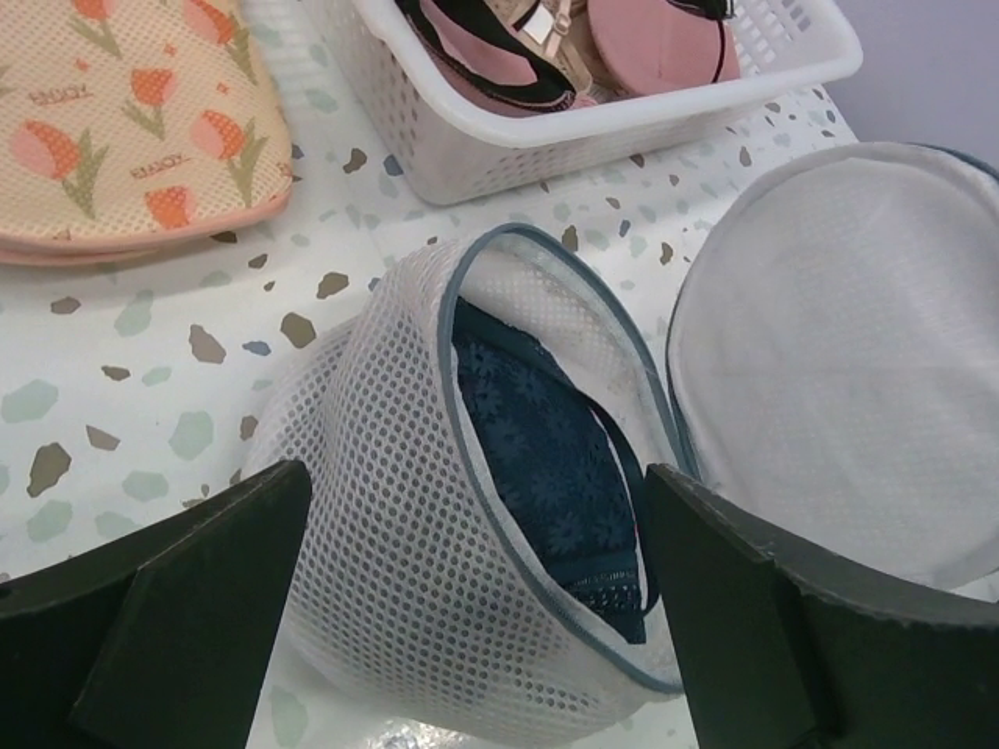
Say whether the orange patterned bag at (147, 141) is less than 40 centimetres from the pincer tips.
yes
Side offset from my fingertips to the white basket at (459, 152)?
About 1.3 centimetres left, I think.
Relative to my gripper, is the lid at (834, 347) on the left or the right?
That's right.
